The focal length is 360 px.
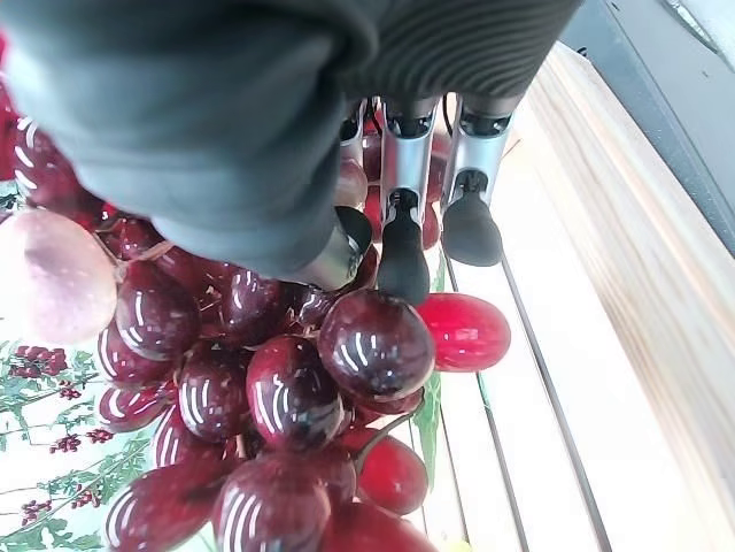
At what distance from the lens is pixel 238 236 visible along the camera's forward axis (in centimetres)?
6.4

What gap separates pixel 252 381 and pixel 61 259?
0.185 feet

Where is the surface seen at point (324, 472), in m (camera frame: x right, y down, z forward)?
(-0.006, 0.043, 0.088)

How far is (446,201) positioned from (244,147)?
0.096 meters

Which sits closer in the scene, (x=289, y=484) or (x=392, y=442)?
(x=289, y=484)

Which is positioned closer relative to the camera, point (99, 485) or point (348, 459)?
point (348, 459)

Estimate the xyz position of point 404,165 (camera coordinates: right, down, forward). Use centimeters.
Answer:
(1.9, -4.4, 12.5)

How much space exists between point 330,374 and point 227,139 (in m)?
0.057

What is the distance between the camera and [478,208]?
4.75 inches

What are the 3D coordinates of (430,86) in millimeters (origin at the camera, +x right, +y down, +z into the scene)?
(17, -43, 75)

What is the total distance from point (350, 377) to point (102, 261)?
7.4 centimetres

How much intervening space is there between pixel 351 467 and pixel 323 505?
0.018 meters

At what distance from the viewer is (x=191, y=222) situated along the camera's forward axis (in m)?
0.061

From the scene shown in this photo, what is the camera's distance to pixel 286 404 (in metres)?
0.084

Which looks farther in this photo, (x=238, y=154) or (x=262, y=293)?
(x=262, y=293)

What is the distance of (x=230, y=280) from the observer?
10.6 centimetres

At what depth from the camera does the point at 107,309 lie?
0.097 metres

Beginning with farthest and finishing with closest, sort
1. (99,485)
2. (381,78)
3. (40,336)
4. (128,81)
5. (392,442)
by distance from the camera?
(99,485) > (392,442) > (40,336) > (381,78) > (128,81)

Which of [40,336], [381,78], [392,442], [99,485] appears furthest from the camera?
[99,485]

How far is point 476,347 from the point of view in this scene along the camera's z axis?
0.112m

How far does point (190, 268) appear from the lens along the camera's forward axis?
10.8 centimetres

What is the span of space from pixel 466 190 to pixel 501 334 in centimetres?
5.0

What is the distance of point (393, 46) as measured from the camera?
0.207 ft
